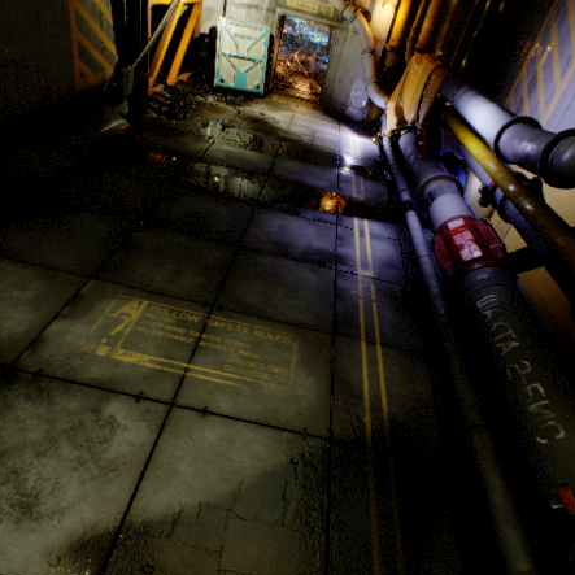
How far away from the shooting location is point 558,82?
6.96m

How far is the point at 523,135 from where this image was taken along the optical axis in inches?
209

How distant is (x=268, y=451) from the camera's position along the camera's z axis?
3628mm

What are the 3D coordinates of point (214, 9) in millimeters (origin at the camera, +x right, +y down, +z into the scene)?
(-2357, -8975, 13530)

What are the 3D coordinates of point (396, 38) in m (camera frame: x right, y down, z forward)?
(3.36, -7.67, 12.87)

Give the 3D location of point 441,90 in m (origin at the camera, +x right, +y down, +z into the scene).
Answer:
(3.43, -4.38, 9.27)

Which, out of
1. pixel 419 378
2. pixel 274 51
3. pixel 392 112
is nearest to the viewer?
pixel 419 378

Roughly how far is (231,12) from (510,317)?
13.0m

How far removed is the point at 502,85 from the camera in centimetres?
908

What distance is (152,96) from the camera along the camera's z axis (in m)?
11.1

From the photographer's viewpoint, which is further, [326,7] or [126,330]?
[326,7]

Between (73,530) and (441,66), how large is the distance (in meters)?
11.4

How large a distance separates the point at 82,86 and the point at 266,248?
4881mm

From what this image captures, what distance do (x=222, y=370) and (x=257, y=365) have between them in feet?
1.26

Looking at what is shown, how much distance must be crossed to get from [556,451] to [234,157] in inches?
312

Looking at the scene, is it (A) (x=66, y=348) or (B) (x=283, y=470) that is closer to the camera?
(B) (x=283, y=470)

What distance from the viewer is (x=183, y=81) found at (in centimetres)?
1317

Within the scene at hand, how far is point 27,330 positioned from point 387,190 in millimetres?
7780

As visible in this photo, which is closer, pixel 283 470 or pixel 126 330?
pixel 283 470

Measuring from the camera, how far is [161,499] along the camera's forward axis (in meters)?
3.12

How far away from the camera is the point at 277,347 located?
4.69 m

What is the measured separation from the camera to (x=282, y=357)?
4579mm

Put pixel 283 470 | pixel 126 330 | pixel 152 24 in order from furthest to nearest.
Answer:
pixel 152 24
pixel 126 330
pixel 283 470
